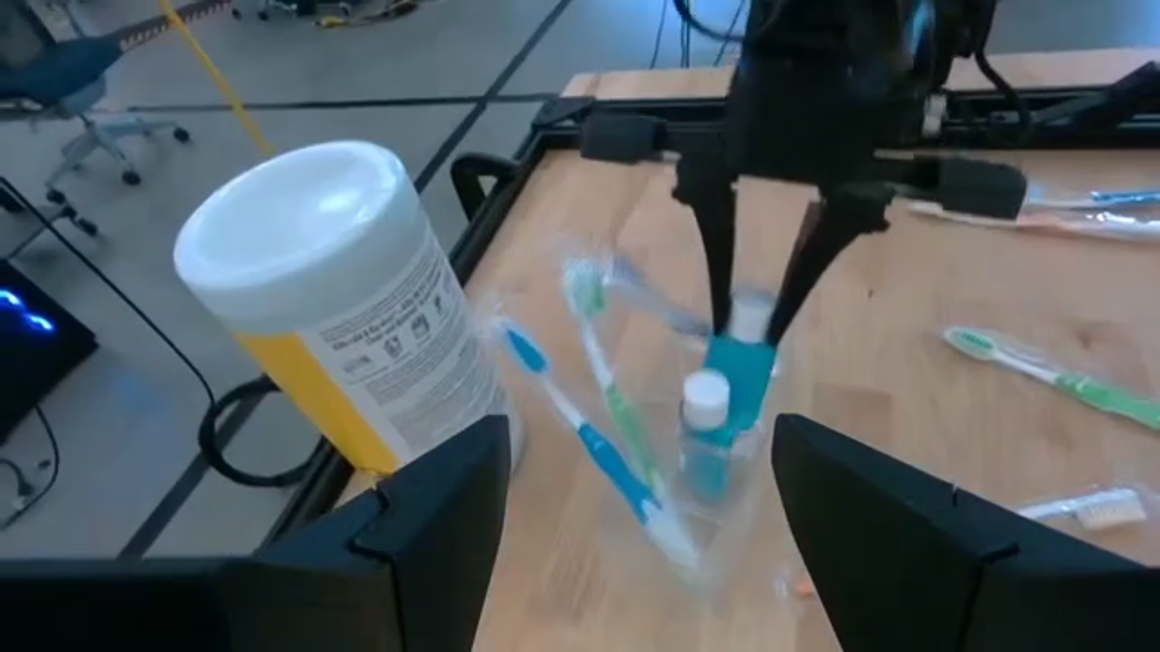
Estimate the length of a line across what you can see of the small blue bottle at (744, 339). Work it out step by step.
Actual span ~ 5.7 cm
Opposite edges: (730, 401), (756, 290)
Apparent span = sqrt((756 - 730)**2 + (401 - 290)**2) = 114 px
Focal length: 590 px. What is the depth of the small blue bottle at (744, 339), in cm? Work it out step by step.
Distance from the camera = focal length * actual span / apparent span = 590 * 5.7 / 114 = 29.5 cm
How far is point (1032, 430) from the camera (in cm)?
34.3
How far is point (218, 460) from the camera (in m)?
1.366
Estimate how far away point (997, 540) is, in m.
0.061
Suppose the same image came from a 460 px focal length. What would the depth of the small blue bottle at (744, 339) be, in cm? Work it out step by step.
Distance from the camera = focal length * actual span / apparent span = 460 * 5.7 / 114 = 23.0 cm
